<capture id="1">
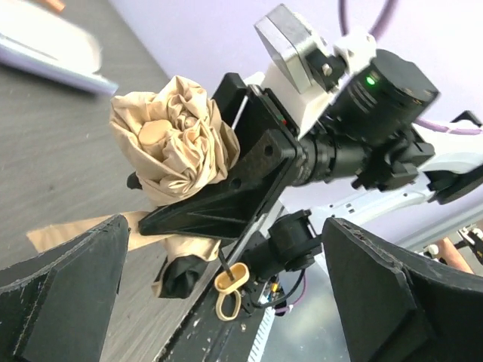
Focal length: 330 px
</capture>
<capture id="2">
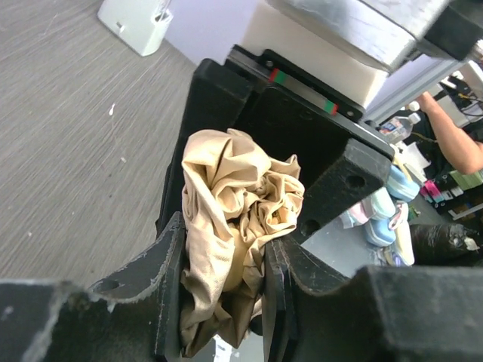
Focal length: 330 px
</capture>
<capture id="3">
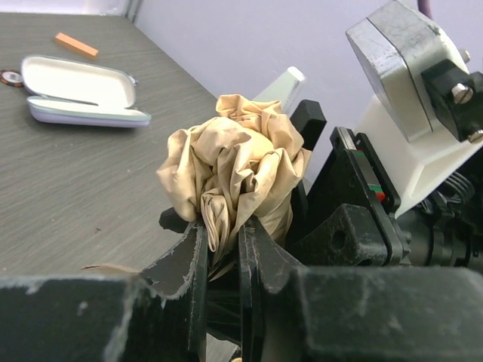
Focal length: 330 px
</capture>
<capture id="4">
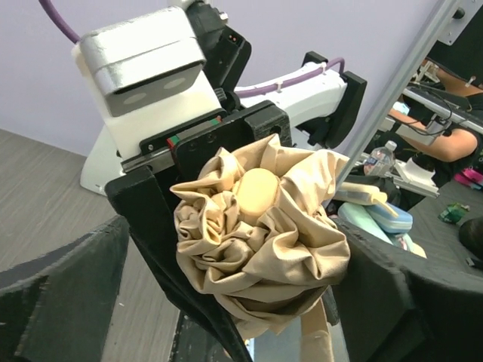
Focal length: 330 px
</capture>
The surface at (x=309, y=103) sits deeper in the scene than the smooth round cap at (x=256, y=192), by 27.0 cm.
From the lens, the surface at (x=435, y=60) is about 78.3 cm away.
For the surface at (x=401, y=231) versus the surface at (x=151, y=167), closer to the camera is the surface at (x=151, y=167).
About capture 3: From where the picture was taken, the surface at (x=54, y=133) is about 48.3 cm away.
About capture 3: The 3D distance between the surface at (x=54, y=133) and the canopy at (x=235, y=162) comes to 45.9 cm.
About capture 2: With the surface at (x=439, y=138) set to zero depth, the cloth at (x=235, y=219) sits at -99.7 cm.
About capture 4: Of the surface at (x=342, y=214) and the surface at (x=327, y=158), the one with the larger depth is the surface at (x=342, y=214).
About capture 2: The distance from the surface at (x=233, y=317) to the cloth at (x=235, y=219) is 3.6 cm.
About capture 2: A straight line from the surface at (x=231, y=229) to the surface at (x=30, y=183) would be 32.4 cm long.
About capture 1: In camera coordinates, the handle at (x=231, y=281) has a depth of 50.6 cm.
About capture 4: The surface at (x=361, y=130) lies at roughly 75.9 cm from the camera.
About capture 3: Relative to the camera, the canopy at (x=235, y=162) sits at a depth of 12.4 cm.
